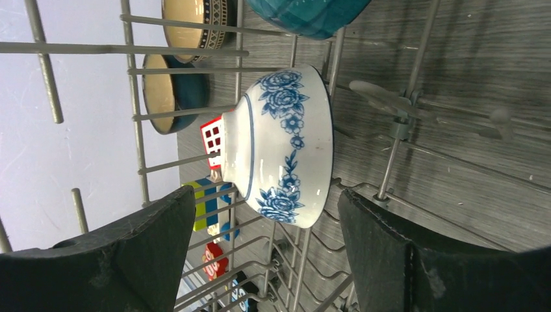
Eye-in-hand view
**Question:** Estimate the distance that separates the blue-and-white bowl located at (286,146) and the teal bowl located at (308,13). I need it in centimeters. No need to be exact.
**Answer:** 7

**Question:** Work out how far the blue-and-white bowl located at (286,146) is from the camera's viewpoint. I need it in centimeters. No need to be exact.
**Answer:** 16

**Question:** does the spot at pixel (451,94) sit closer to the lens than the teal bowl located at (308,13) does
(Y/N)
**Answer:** N.

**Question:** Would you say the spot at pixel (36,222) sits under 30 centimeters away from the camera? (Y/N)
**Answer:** N.

